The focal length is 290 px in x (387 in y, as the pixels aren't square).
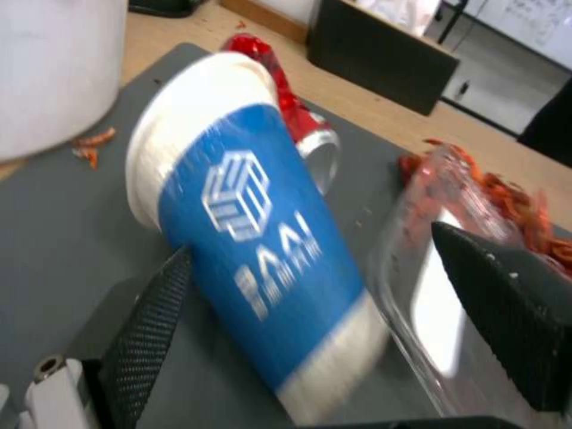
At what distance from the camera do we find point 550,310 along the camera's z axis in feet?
0.224

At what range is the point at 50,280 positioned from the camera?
0.143 metres

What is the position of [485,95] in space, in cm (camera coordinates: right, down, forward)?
(173.1, -80.6, 248.6)

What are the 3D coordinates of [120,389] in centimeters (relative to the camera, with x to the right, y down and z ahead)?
(-4.2, 3.2, 7.3)

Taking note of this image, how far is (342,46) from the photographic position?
43.7 cm

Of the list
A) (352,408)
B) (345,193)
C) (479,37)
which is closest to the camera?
(352,408)

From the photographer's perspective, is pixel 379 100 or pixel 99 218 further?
pixel 379 100

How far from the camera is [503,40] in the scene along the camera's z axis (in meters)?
2.239

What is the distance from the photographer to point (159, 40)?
0.338 meters

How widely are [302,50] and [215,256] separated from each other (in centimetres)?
42.8

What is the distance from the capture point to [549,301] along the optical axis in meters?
0.070

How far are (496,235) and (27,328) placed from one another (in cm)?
31.7

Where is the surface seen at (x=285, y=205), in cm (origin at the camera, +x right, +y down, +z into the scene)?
(0.0, -0.4, 11.8)

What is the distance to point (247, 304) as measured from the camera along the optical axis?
0.116 meters

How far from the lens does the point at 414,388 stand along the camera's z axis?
171 mm

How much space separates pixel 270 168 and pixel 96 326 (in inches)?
2.87

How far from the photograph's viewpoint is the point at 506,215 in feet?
0.971

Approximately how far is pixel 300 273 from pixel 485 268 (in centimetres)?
6.1

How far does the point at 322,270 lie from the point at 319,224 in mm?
16

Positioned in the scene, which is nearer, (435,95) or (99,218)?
(99,218)

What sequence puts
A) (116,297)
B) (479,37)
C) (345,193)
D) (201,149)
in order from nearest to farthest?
(116,297) → (201,149) → (345,193) → (479,37)

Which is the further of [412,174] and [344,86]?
[344,86]

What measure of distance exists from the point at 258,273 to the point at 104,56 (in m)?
0.165
